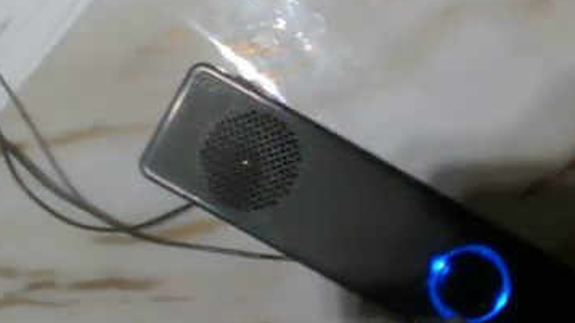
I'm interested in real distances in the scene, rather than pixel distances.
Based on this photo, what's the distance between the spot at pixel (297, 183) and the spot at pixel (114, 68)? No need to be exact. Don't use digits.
Five inches
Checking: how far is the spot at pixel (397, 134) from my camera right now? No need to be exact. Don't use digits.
Fifteen inches
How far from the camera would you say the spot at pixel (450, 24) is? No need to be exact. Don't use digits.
Fifteen inches
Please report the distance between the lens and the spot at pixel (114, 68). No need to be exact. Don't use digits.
Fifteen inches
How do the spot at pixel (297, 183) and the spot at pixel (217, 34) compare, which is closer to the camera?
The spot at pixel (297, 183)
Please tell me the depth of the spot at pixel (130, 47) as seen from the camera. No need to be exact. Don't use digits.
Fifteen inches
